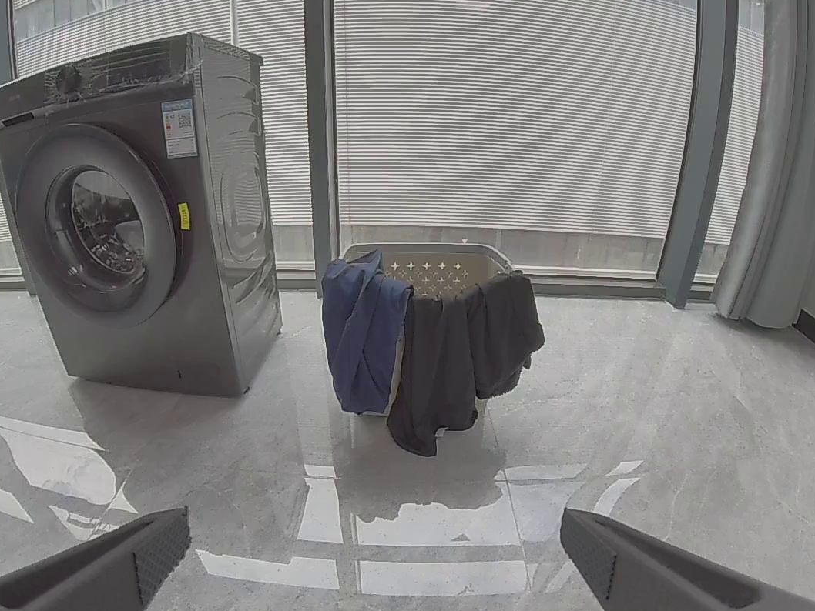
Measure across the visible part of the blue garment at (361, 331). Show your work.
True size ≈ 14.9 cm
Opposite edges: (323, 330), (399, 332)
Apparent size = √((399 − 323)² + (332 − 330)²) = 76 px
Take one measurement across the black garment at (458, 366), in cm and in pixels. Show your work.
True size ≈ 28.3 cm
Opposite edges: (400, 380), (535, 349)
Apparent size = √((535 − 400)² + (380 − 349)²) = 139 px
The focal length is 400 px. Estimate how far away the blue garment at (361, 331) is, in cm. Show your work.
Distance = focal length × true size ÷ apparent size = 400 × 14.9 ÷ 76 = 78.4 cm
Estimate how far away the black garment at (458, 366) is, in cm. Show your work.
Distance = focal length × true size ÷ apparent size = 400 × 28.3 ÷ 139 = 81.4 cm
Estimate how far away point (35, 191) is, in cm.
74.5
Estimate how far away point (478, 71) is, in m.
1.281
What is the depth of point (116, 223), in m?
0.872
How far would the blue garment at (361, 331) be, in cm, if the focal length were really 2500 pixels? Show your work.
Distance = focal length × true size ÷ apparent size = 2500 × 14.9 ÷ 76 = 490.1 cm
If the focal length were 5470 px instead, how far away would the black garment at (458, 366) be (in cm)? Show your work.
Distance = focal length × true size ÷ apparent size = 5470 × 28.3 ÷ 139 = 1113.7 cm
